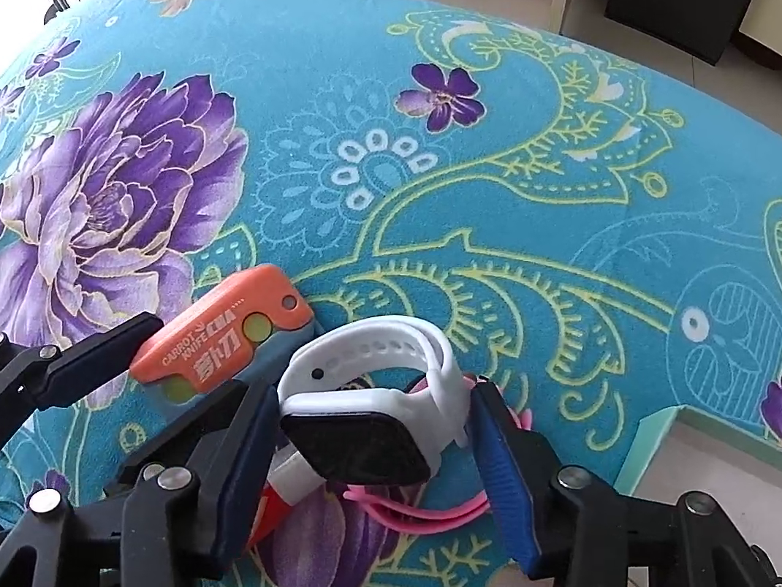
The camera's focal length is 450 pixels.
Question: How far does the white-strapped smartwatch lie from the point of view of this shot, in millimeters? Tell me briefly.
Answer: Measured from the camera, the white-strapped smartwatch is 104 mm away.

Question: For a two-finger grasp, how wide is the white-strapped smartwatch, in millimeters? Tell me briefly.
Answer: Edge to edge, the white-strapped smartwatch spans 48 mm.

